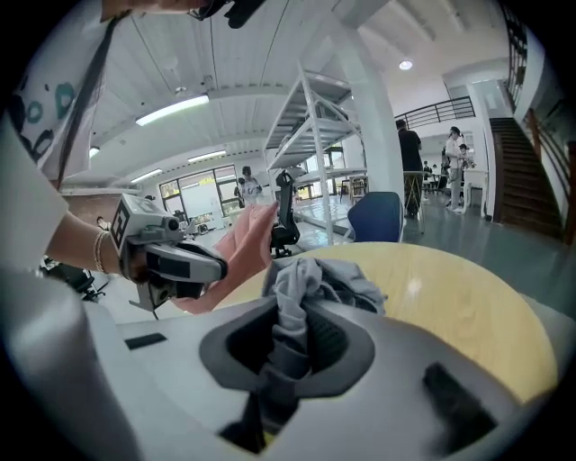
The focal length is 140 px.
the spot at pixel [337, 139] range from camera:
1.4 metres
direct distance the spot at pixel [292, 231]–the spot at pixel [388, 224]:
1.0 metres
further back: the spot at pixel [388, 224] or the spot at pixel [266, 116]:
the spot at pixel [266, 116]
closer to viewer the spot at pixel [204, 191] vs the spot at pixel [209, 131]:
the spot at pixel [209, 131]
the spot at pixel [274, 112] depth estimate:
2.6 metres
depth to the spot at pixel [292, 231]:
1.5 metres
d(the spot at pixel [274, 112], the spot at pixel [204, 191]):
3.7 metres
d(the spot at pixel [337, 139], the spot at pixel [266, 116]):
2.5 metres
